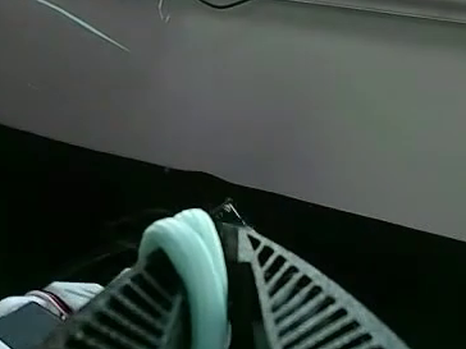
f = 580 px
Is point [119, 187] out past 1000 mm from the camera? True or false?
False.
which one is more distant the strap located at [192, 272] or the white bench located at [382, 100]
The white bench.
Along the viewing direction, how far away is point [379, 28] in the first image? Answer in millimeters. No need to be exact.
~446 mm.
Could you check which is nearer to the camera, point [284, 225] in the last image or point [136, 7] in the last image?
Point [136, 7] in the last image.
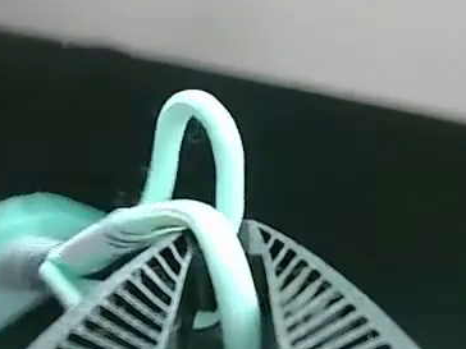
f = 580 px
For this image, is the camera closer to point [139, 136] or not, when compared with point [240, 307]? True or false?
False.
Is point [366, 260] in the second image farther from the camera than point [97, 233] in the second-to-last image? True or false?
False.
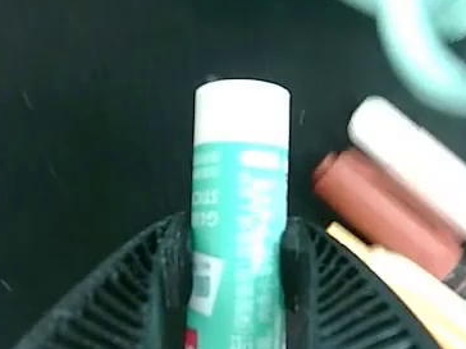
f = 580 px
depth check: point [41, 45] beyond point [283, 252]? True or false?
True.
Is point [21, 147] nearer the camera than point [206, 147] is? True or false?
False.
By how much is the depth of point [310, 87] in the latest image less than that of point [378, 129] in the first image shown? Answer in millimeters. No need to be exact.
343 mm.
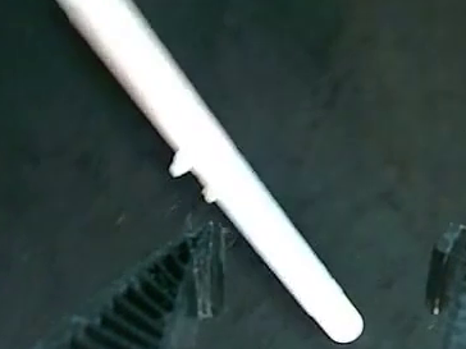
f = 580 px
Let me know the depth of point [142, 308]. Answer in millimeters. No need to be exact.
~104 mm.
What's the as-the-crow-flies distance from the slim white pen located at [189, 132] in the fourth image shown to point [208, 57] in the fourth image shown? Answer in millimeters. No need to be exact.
~26 mm.
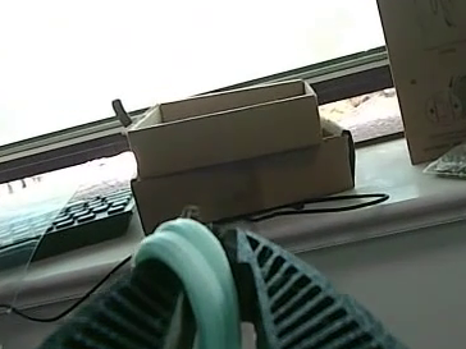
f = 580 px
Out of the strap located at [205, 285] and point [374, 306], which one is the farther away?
Point [374, 306].
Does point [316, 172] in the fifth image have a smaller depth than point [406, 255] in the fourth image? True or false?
False.
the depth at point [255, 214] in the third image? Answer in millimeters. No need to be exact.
~126 mm.
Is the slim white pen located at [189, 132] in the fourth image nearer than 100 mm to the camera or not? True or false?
False.
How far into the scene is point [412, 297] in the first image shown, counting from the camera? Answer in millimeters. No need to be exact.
~547 mm.
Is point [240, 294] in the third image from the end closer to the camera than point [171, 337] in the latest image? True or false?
False.
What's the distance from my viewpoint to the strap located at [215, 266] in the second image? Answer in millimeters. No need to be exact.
~123 mm.
